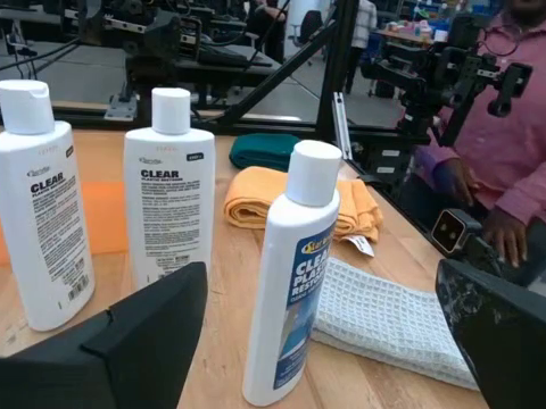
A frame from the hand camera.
Of the person @ 539,136 and the spot at pixel 156,94, the more distant from the viewpoint is the person @ 539,136.
In this image, the depth of the spot at pixel 319,48 is roughly 71.2 cm.
Measured point to point, the person @ 539,136 and the spot at pixel 251,118 are 62.3 cm apart.
From the spot at pixel 472,298 to the spot at pixel 156,94 it is 23.5 cm.
The distance from the camera to the spot at pixel 251,118 is 79.8 cm.
The distance from the camera to the spot at pixel 472,298 is 8.7 cm.
Seen from the camera, the spot at pixel 175,280 lies at a depth of 9.2 cm.
